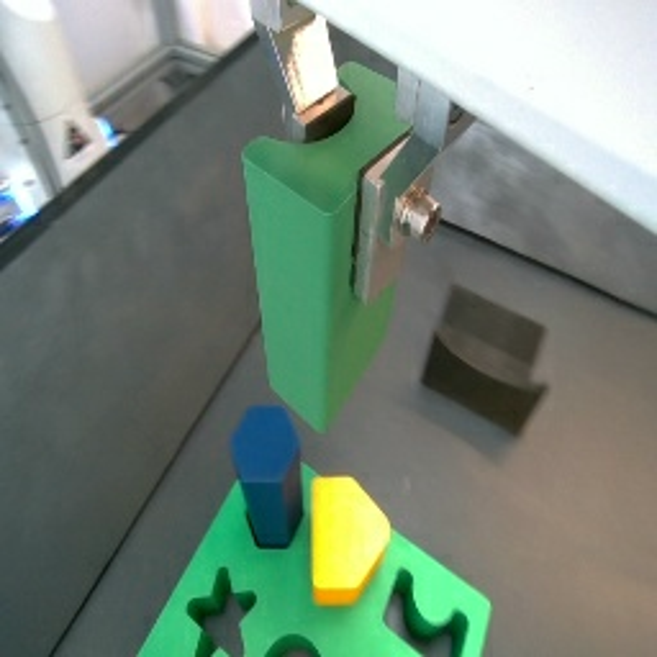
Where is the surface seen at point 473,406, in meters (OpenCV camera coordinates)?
(0.177, 0.066, 0.465)

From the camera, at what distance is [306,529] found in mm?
355

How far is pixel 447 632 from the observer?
0.350 meters

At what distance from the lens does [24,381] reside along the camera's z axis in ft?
1.149

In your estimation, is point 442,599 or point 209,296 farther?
point 209,296

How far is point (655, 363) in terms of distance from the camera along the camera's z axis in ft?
1.650

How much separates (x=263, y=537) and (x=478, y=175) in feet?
1.621

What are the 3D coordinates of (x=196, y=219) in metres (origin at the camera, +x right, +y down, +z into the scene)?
(-0.148, -0.100, 0.476)

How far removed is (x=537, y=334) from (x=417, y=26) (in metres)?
0.483

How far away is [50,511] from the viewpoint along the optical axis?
353 mm

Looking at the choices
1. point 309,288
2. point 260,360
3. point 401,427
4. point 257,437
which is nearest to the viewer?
point 309,288

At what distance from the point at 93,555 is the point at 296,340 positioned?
1.087 ft

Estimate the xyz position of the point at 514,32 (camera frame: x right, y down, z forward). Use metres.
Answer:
(0.032, -0.037, 0.065)

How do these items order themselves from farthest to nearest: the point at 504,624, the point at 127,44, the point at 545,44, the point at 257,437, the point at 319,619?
the point at 127,44, the point at 504,624, the point at 319,619, the point at 257,437, the point at 545,44

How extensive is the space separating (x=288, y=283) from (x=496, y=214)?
1.756 ft

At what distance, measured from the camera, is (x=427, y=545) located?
39.7 centimetres

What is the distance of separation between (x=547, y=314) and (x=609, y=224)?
12.9 centimetres

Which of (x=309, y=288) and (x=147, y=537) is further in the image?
(x=147, y=537)

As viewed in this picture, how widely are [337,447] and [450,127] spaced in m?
0.371

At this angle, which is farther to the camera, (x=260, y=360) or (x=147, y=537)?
(x=260, y=360)

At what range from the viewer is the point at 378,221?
122mm

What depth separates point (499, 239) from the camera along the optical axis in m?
0.593

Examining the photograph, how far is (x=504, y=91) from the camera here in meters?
0.066
